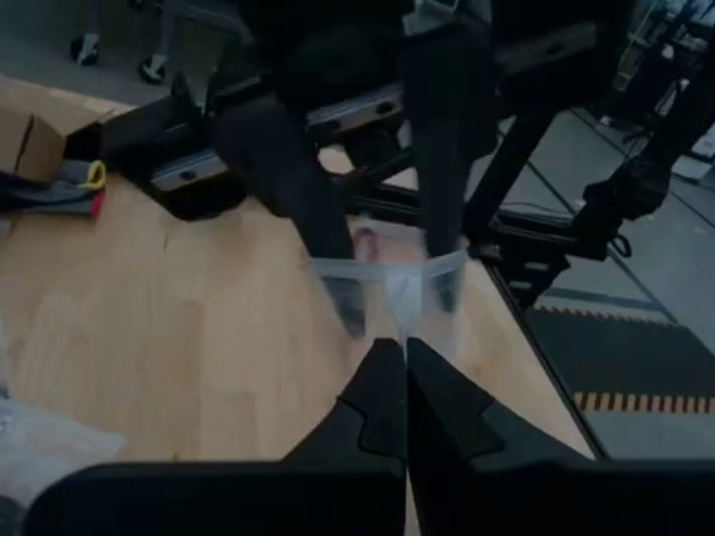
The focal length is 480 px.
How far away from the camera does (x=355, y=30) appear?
162 millimetres

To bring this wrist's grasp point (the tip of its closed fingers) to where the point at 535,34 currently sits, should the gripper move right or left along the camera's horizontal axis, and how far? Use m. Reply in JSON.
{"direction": "right", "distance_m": 0.051}

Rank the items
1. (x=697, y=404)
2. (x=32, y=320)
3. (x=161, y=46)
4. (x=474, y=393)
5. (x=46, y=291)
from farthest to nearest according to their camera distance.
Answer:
(x=161, y=46)
(x=697, y=404)
(x=46, y=291)
(x=32, y=320)
(x=474, y=393)

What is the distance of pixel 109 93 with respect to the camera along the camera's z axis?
7.154 feet

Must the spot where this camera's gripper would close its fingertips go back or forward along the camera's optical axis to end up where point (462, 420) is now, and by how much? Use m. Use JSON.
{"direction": "back", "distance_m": 0.042}

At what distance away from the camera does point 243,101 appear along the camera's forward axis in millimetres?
157

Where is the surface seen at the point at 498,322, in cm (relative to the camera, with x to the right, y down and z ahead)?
(17.2, 6.7, 58.9)

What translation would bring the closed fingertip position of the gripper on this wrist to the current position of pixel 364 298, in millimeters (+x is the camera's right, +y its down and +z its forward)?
(-9, -11, 29)

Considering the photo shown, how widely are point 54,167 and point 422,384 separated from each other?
512 mm

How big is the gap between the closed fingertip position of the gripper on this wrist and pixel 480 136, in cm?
9.9

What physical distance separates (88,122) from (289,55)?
18.94 inches

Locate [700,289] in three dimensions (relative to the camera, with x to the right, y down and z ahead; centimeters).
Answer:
(199.8, 12.6, 276.8)

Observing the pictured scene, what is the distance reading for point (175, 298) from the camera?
0.445m

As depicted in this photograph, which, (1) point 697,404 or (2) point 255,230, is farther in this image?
(1) point 697,404

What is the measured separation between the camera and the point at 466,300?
603 mm

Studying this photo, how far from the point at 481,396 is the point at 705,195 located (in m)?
5.494

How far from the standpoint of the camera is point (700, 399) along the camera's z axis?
75.01 inches

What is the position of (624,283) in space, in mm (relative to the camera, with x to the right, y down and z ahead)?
(1394, 82, 2492)

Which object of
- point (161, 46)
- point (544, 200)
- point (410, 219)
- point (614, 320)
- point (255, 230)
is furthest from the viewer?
point (544, 200)

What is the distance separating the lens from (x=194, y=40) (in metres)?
2.906

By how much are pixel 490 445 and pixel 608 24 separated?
0.522 feet

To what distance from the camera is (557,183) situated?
3365 mm

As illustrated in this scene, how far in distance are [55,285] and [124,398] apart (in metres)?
0.131

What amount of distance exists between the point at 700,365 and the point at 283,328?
232.3 cm

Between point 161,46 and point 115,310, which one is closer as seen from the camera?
point 115,310

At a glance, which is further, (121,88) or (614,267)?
(614,267)

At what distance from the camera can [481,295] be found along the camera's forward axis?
623mm
